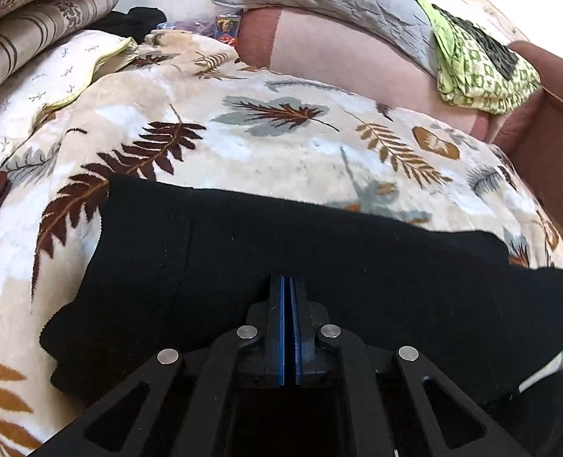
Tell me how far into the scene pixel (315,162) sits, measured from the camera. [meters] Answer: 0.216 m.
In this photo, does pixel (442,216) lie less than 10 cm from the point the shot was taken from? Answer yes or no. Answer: no
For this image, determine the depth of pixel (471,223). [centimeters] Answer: Estimated at 23.8 cm.
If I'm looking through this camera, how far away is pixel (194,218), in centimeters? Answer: 13.6 cm from the camera.
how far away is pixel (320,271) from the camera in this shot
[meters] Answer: Depth: 0.130 m.
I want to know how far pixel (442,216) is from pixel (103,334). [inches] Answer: Roughly 11.7 in.
